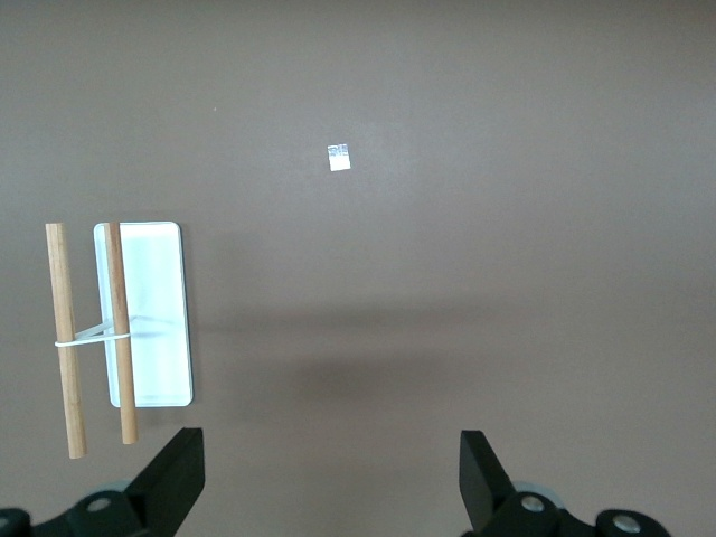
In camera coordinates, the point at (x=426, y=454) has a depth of 22.9 in.
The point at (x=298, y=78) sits 20.7 in from the camera.
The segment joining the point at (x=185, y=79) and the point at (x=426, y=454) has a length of 22.5 in.
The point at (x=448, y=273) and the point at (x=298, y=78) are 12.0 in apart.
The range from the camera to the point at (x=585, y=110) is 20.9 in.
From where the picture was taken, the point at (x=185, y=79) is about 20.8 in away.
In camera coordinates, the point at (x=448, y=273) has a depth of 21.8 in.
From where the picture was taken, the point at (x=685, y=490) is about 23.1 in away.
